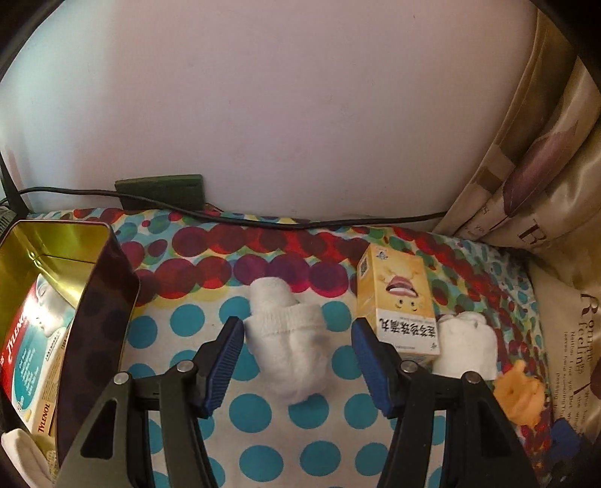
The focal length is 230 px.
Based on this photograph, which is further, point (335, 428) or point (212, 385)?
point (335, 428)

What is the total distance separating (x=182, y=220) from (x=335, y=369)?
171 millimetres

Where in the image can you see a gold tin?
(75, 240)

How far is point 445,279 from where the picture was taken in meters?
0.202

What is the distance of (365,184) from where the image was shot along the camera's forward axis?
0.207 metres

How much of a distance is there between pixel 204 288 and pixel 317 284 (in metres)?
0.083

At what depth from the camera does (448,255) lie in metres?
0.223

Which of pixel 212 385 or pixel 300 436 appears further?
pixel 300 436

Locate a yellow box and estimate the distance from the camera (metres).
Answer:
(397, 304), 0.137 metres

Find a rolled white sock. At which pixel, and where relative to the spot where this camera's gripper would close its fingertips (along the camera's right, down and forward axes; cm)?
(289, 345), offset (-0.3, 0.6, -2.5)

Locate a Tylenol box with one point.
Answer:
(29,356)

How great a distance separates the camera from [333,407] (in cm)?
11.7

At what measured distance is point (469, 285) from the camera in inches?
7.86

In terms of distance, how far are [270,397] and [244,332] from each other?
0.141 ft

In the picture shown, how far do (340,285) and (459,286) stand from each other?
140mm

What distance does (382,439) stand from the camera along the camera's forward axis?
105 millimetres

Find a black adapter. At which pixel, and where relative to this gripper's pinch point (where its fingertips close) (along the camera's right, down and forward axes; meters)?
(162, 191), offset (-0.126, -0.099, 0.054)

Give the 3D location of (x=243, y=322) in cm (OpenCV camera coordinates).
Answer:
(-2.8, 3.3, 11.6)

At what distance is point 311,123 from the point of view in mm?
161

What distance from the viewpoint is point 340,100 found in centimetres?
14.5

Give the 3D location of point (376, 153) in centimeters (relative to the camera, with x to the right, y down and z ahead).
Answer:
(7.1, -9.5, 18.3)

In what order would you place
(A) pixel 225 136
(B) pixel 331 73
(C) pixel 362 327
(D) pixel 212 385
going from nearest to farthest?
(D) pixel 212 385 → (C) pixel 362 327 → (B) pixel 331 73 → (A) pixel 225 136

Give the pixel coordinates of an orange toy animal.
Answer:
[520,398]
